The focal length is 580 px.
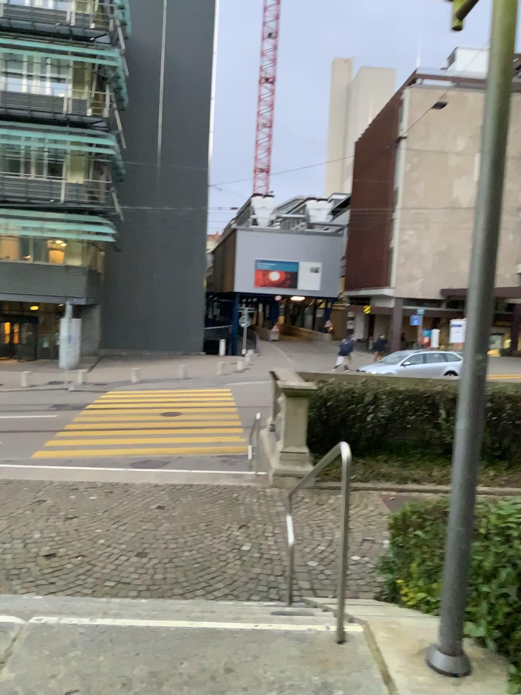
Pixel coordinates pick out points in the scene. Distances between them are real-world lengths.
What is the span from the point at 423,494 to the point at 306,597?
1.25 m

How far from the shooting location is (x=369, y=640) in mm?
2869

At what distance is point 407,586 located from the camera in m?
3.86

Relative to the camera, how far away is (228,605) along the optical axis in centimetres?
321

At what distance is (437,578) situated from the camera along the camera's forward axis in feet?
12.4

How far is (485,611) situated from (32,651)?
7.35 ft

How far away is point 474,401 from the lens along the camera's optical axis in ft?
8.49

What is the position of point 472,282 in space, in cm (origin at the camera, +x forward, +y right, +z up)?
(256, 94, 25)

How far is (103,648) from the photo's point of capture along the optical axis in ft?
8.72

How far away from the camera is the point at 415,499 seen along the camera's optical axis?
14.8 feet

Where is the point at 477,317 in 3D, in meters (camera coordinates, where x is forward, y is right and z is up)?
(2.56, 0.97, 0.10)

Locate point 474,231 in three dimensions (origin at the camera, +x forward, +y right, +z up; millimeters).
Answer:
(2553, 953, 482)

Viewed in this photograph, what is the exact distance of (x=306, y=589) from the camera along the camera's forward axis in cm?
472

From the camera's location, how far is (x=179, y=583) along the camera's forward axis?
14.3ft
